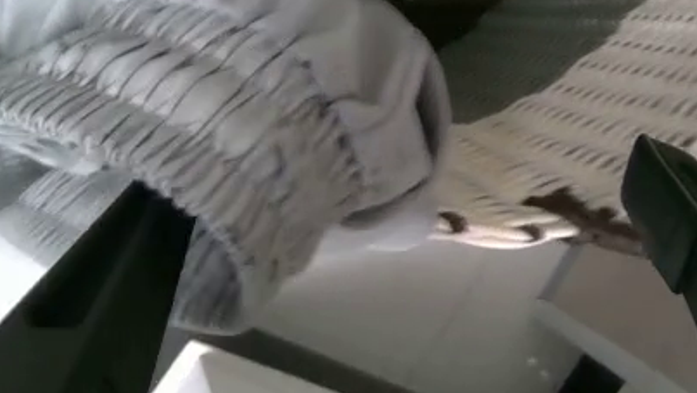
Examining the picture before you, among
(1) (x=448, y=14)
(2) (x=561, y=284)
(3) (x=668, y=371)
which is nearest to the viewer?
(1) (x=448, y=14)

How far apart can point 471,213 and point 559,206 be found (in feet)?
0.147

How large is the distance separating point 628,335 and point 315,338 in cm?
47.1

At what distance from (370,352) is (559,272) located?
356 millimetres

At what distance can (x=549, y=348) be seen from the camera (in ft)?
3.419

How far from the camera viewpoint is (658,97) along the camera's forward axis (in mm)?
326

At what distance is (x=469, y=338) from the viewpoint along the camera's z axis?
95.1cm

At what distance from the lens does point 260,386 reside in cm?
64.3

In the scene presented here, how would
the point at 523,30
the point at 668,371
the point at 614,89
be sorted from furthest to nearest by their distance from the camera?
1. the point at 668,371
2. the point at 523,30
3. the point at 614,89

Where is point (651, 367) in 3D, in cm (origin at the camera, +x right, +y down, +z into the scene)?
(44.0, 24.9, 80.2)

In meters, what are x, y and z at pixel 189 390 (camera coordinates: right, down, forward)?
(-0.170, 0.208, 0.620)

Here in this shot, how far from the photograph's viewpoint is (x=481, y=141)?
339 millimetres

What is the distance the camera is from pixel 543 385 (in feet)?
3.469

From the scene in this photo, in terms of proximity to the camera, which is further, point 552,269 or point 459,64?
point 552,269

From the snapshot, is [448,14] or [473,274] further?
[473,274]

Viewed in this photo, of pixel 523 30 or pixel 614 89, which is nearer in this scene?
pixel 614 89

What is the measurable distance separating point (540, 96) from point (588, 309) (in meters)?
0.623

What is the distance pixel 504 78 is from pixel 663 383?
0.607 meters

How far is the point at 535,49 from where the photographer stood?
0.443 metres

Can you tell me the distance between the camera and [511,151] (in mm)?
318

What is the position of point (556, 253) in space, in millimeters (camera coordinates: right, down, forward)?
(355, 97, 947)

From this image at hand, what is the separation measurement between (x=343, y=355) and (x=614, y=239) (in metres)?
0.654

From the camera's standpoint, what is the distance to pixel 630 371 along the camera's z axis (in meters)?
0.818
